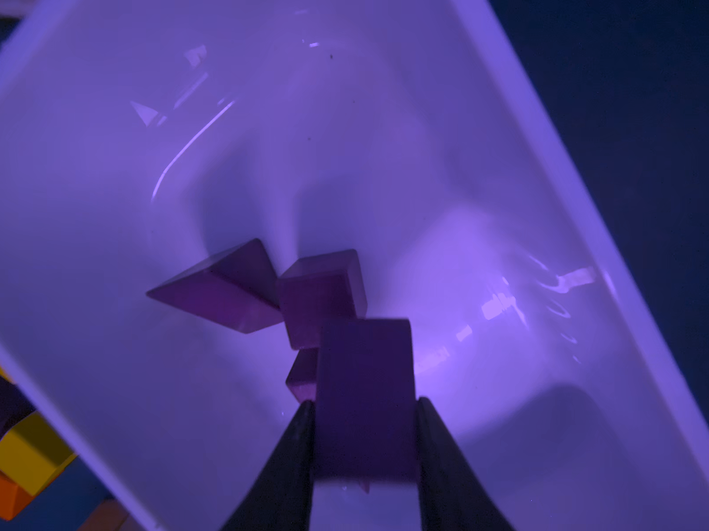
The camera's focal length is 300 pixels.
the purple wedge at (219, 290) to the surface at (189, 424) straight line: 5.9 centimetres
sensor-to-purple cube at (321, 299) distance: 11.2 centimetres
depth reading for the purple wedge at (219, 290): 11.4 centimetres
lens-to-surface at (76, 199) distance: 11.1 centimetres
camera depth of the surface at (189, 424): 13.0 centimetres
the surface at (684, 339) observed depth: 13.0 centimetres
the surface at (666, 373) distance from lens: 7.1 centimetres
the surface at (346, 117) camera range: 12.3 centimetres
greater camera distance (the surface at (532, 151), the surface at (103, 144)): The surface at (103, 144)
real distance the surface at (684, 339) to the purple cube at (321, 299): 15.9 centimetres
